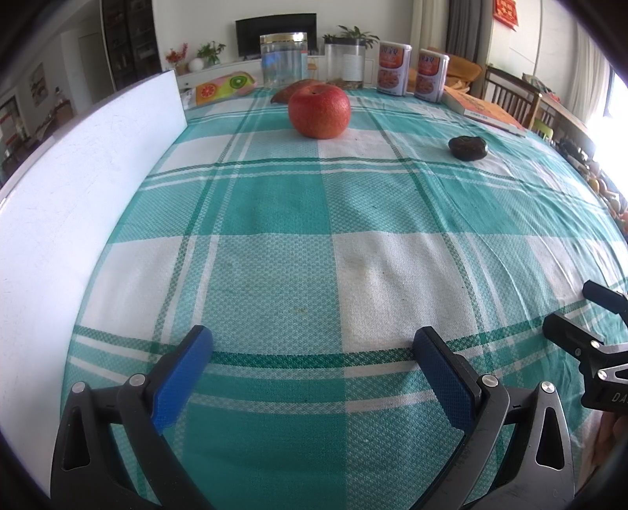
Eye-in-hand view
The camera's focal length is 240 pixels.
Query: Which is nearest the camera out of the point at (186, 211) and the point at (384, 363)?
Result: The point at (384, 363)
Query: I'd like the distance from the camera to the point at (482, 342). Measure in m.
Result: 0.102 m
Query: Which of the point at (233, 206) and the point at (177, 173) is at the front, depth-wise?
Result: The point at (233, 206)
